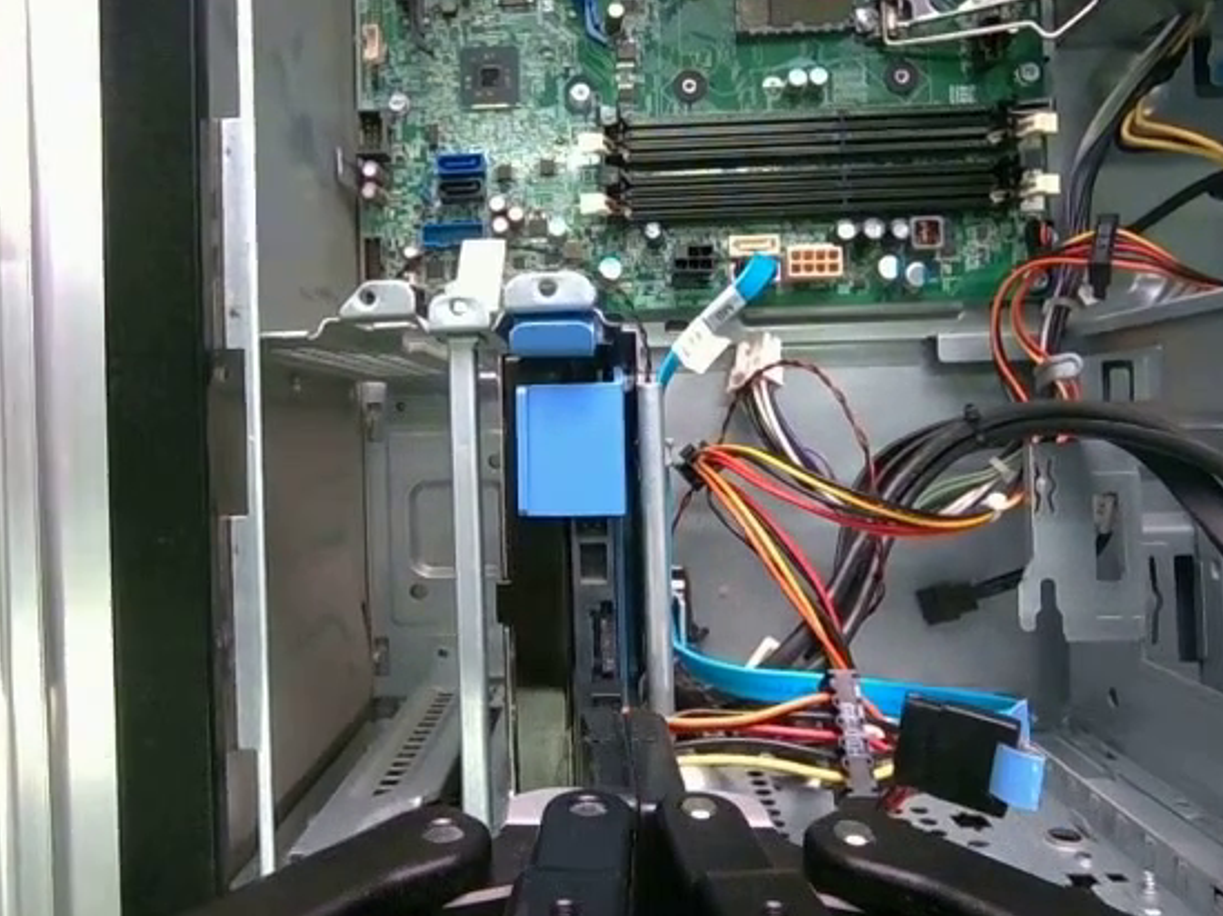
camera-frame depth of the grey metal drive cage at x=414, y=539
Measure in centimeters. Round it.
33
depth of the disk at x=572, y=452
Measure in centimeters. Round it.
17
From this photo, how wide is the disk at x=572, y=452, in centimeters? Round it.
2
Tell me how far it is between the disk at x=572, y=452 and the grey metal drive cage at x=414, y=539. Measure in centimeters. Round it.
17
